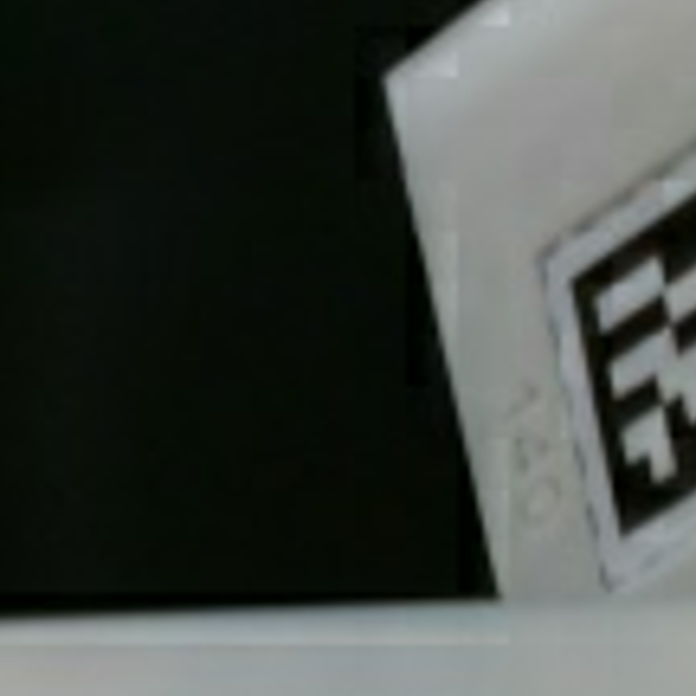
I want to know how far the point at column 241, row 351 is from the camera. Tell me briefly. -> 13.4 cm from the camera.
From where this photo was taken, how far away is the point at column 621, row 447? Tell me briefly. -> 12.3 cm or so.
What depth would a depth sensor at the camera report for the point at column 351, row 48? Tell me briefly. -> Somewhere near 12.9 cm.
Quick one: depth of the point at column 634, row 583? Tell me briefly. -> It's about 12.4 cm away.
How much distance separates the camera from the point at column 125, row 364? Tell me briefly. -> I'd estimate 13.4 cm.
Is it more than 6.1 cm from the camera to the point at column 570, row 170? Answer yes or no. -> Yes
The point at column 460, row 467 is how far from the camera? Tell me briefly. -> Its depth is about 13.6 cm.
